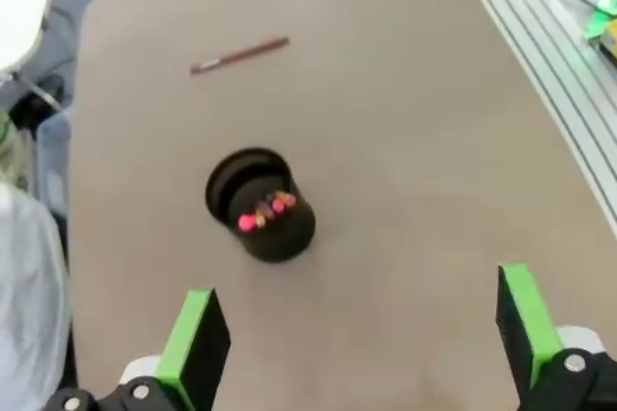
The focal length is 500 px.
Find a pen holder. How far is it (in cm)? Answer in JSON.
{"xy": [253, 186], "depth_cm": 48.9}
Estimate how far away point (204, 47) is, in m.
0.679
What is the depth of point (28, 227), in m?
0.623
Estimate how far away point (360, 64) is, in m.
0.624
